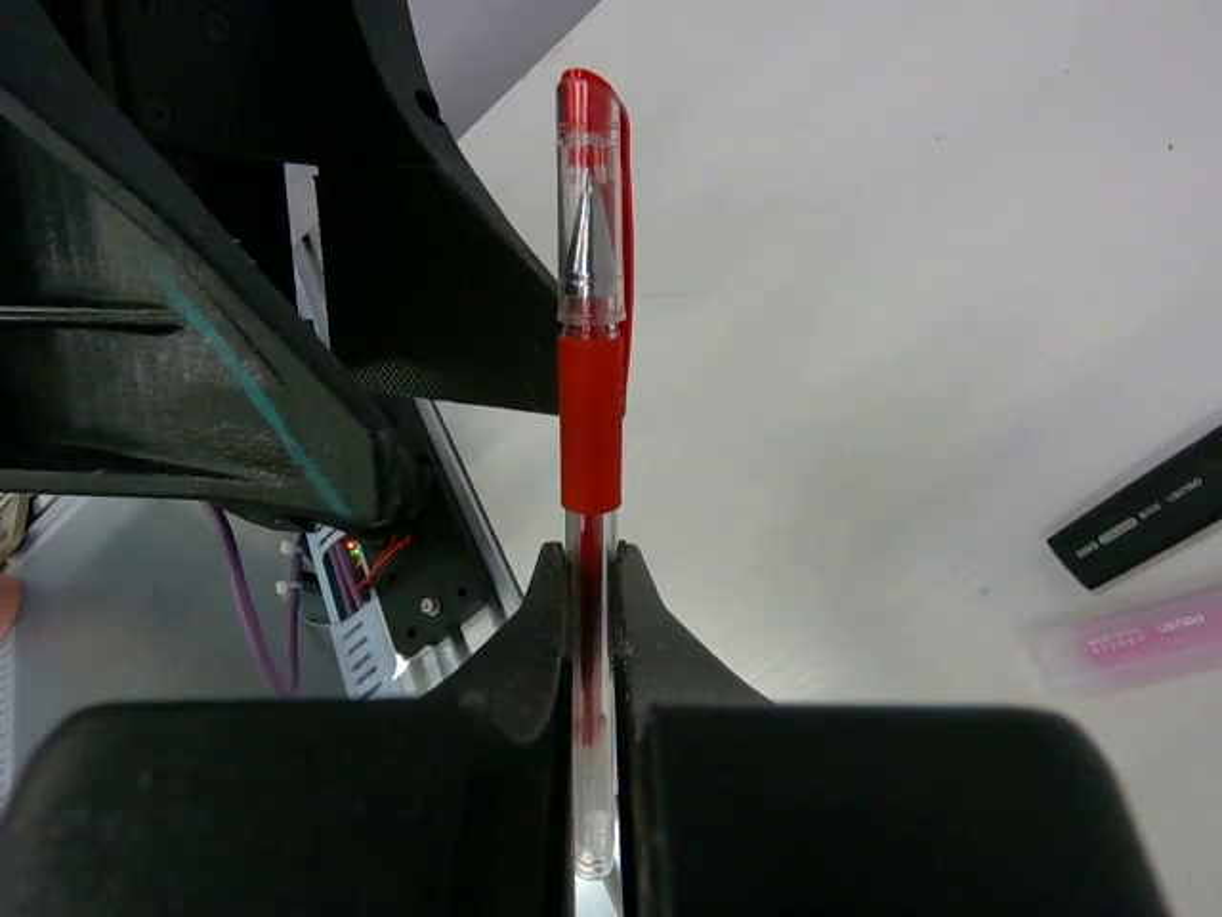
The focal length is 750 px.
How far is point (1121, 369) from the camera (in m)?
0.302
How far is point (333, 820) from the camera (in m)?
0.032
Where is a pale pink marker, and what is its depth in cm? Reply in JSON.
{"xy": [1148, 644], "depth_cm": 25.8}
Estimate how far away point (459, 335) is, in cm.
16.0
